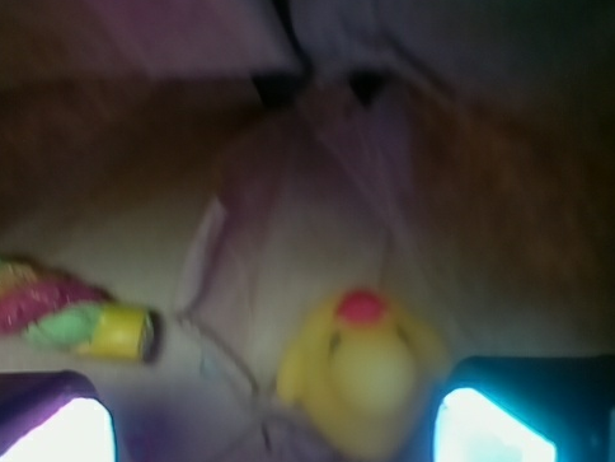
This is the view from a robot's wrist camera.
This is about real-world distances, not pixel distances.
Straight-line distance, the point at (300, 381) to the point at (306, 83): 3 in.
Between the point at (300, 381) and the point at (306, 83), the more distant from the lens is the point at (306, 83).
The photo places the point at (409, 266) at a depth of 4 in.
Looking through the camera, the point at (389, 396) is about 3 in away.
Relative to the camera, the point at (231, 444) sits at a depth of 4 in.
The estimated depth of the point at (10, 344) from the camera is 4 in.
